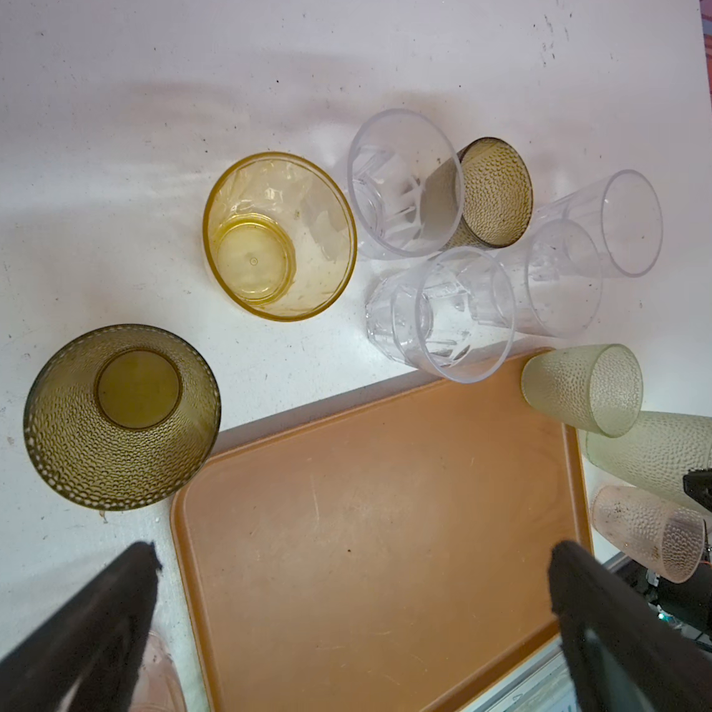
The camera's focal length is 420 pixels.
Operator: Before grasping the orange-brown tray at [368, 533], should you move the gripper right?
Robot: yes
Operator: How far to go forward till I'm level with the orange-brown tray?
Robot: around 17 centimetres
